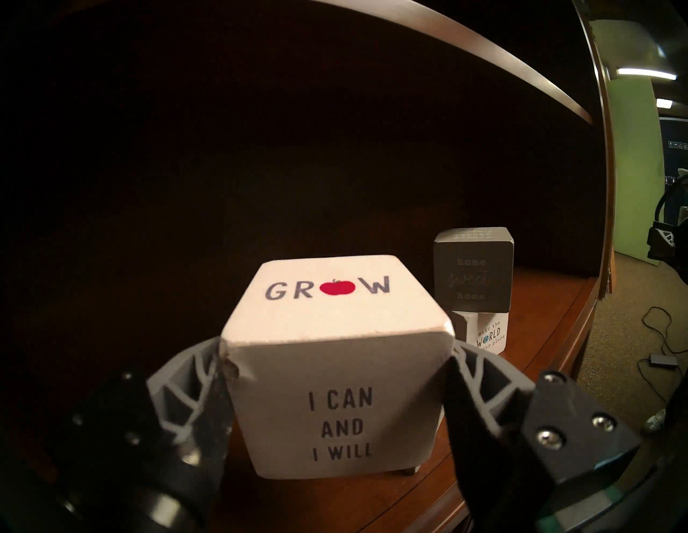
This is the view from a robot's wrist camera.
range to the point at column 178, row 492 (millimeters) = 46
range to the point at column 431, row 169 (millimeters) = 521
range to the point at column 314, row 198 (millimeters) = 391
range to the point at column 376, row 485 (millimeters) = 180
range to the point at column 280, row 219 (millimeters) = 367
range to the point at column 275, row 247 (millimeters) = 370
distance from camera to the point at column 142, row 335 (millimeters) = 290
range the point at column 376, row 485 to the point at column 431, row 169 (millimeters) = 524
